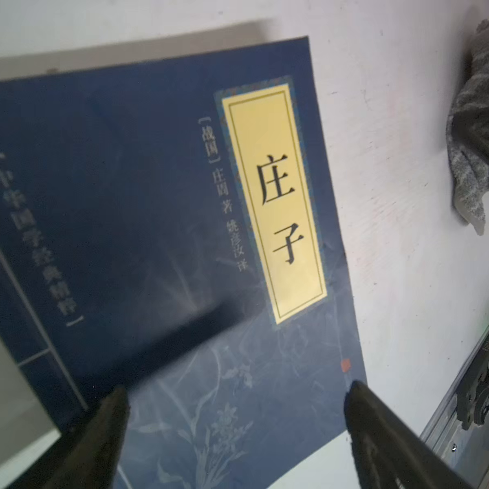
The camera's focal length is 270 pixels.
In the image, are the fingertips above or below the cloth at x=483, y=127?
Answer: below
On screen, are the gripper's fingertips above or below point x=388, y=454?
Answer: above
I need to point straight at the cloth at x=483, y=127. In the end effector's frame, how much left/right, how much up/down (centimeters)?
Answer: right by 19.5 cm, up by 6.6 cm
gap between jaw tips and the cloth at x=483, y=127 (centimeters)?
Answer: 26.7 cm
